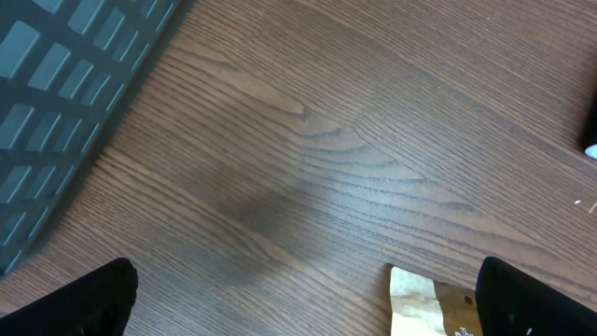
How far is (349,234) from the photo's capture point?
283 mm

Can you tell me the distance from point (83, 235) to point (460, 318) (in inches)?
13.37

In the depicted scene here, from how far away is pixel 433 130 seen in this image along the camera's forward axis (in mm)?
291

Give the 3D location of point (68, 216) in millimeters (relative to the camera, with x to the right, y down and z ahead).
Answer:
(-211, 43, 273)

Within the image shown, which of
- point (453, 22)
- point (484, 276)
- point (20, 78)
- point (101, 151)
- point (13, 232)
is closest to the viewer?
point (484, 276)

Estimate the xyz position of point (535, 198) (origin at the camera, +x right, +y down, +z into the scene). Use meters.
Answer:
(0.230, 0.028, 0.292)

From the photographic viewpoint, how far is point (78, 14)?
0.16 m

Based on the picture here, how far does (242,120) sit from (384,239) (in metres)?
0.17

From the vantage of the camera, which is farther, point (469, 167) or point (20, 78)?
point (469, 167)

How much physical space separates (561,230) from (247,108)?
1.067 ft

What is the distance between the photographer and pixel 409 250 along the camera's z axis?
0.28 meters

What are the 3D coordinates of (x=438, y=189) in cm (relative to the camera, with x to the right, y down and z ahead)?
(13.3, 1.9, 28.9)

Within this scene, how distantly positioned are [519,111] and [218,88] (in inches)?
11.53

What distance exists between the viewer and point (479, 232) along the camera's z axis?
0.29m

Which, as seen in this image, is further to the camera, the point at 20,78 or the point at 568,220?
the point at 568,220

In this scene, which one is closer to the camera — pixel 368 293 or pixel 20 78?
pixel 20 78

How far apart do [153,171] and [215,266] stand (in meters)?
0.10

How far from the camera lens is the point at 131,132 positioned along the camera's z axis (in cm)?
27.8

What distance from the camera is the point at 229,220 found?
27.9 cm

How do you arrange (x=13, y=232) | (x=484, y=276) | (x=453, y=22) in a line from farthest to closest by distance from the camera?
1. (x=453, y=22)
2. (x=13, y=232)
3. (x=484, y=276)

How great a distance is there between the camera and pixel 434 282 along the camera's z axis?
28.2 centimetres

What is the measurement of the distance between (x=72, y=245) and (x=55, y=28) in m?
0.20

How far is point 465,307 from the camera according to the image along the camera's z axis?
0.26m
